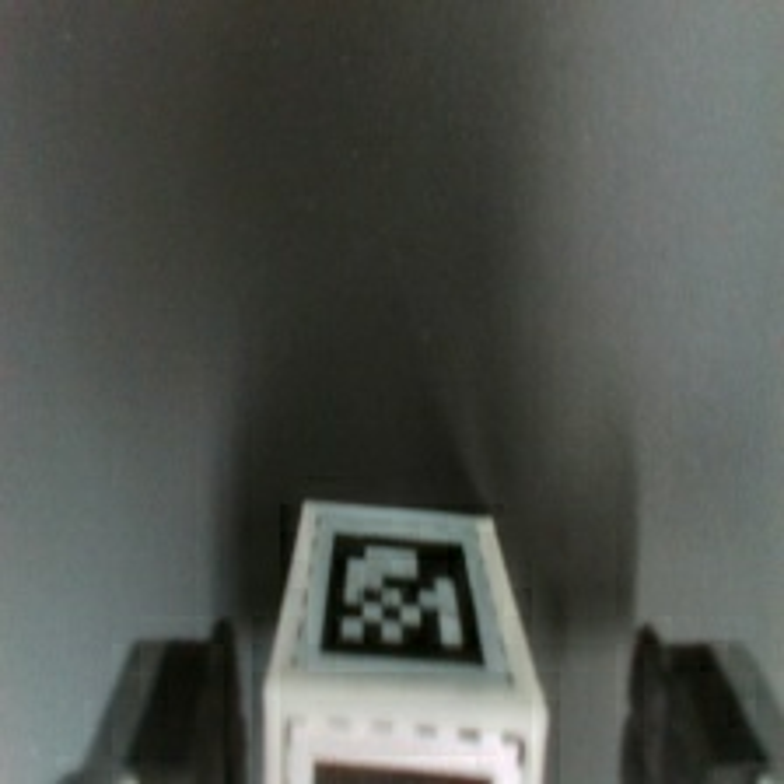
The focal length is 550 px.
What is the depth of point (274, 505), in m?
0.090
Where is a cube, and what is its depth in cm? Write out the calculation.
Pixel: (400, 656)
Endpoints: (274, 642), (526, 642)
Apparent size = 526 − 274 = 252 px
Real size ≈ 2.9 cm
Depth = focal length × real size / apparent size = 550 × 2.9 / 252 = 6.3 cm
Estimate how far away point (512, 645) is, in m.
0.063
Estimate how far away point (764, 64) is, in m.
0.083
